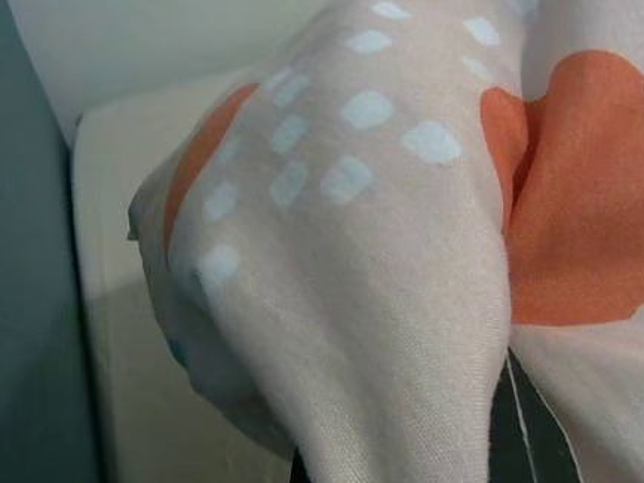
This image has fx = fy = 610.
Which sits further from the lens, pixel [475, 30] or pixel [334, 197]?

pixel [475, 30]

I'm wondering how far pixel [334, 197] is from pixel [514, 58]. Answer in cm.

5.8 centimeters

How far is pixel [266, 239] from where the picture was taken? Answer in cm.

8.3 centimeters

Pixel [471, 203]: more than 6 centimeters from the lens or not?

yes

Please tell me whether pixel [514, 58] or pixel [358, 381] is farther from the camera.

pixel [514, 58]

